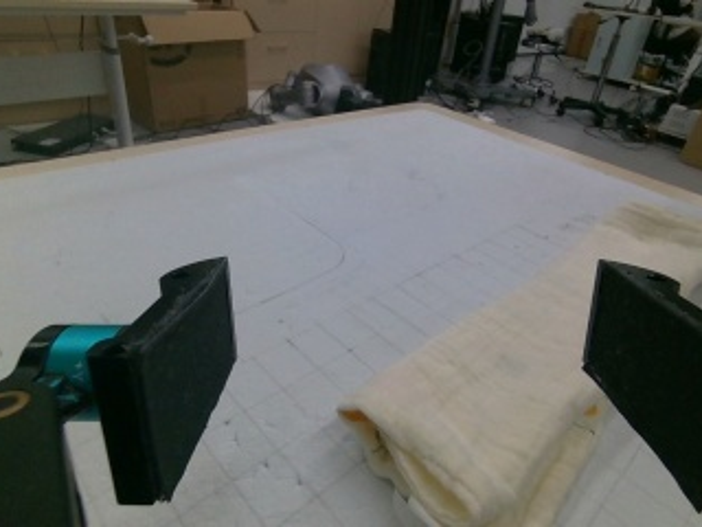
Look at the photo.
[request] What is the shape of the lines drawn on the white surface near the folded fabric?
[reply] Many of the lines form a grid of roughly rectangular cells.
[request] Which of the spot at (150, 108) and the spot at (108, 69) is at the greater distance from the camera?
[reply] Looks like the spot at (150, 108).
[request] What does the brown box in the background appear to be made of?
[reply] The brown box appears to be made of cardboard.
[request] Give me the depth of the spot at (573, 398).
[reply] Close to 192 mm.
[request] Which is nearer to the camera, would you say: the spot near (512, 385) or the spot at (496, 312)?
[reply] Looks like the spot near (512, 385).
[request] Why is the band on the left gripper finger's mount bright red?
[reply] The band is not red; it is teal.
